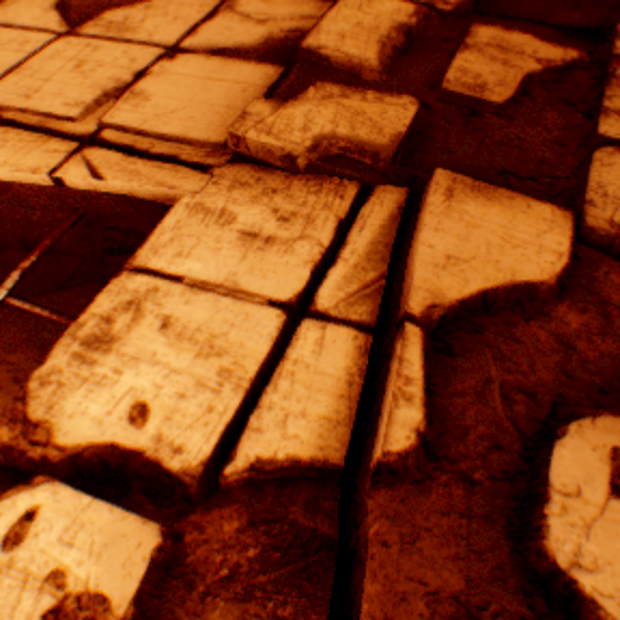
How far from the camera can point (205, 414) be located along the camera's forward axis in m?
1.63

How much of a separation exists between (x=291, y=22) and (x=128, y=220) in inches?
44.0

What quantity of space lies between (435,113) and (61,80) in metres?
1.47

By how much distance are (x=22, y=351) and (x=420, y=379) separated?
324 cm

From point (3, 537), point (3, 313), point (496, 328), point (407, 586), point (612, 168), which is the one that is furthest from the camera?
point (3, 313)

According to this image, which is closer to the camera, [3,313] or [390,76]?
[390,76]

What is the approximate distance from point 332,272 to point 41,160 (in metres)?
1.17

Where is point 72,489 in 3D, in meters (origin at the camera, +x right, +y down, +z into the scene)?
(-0.49, 0.36, 1.55)

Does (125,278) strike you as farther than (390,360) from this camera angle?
Yes

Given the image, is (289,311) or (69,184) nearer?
(289,311)

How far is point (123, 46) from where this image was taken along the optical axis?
2.79m

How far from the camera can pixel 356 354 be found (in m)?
1.69

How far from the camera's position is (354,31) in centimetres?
254

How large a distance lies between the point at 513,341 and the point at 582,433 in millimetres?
298

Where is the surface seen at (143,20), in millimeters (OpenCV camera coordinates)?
(-747, -1299, 2936)

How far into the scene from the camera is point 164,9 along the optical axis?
2.99m

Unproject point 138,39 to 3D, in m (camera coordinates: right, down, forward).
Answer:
(-0.73, -1.16, 2.81)

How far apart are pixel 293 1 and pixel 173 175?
1.23 m

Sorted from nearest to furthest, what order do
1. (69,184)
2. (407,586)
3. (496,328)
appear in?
(407,586) → (496,328) → (69,184)

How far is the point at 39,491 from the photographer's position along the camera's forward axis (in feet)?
5.12

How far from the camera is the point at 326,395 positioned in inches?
64.0

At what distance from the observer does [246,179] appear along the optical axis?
2.19 meters

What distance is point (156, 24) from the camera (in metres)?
2.89
